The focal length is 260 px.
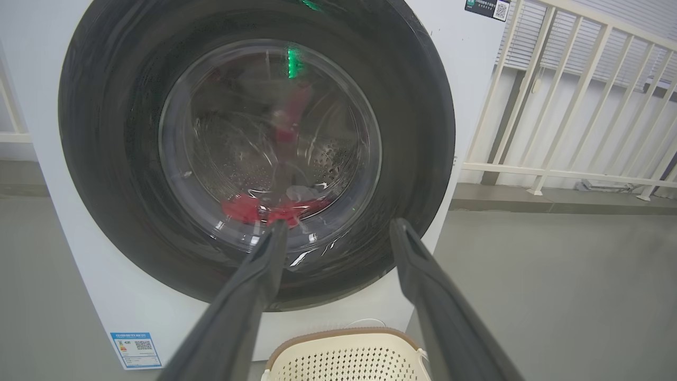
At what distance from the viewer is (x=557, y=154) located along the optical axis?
4.769 ft

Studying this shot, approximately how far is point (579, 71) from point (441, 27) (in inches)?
59.52

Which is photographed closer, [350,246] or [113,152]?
[113,152]

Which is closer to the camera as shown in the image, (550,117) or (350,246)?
(350,246)

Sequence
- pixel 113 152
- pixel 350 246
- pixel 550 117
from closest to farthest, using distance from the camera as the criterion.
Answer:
pixel 113 152 < pixel 350 246 < pixel 550 117

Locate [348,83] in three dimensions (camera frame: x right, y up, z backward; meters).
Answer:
(0.011, 0.127, -0.314)

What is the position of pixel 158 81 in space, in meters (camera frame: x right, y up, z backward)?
(-0.201, 0.118, -0.276)

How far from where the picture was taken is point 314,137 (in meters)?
0.399

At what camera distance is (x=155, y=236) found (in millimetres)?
332

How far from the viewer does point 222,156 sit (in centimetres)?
40.1

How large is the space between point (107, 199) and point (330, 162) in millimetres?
296

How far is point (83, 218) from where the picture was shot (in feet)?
1.072

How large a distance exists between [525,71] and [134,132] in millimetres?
1701

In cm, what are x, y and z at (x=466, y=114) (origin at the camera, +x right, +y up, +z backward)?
(18.5, 10.6, -37.1)

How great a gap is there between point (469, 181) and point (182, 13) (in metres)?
1.755

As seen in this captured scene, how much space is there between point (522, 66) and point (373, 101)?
57.73 inches

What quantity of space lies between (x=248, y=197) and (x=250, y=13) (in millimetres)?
282

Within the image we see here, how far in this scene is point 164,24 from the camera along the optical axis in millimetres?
241

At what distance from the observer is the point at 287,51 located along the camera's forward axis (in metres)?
0.298

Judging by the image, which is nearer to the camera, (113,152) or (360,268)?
(113,152)

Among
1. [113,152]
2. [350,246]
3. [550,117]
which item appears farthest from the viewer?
[550,117]

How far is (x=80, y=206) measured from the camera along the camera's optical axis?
1.047ft

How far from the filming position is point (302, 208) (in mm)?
456
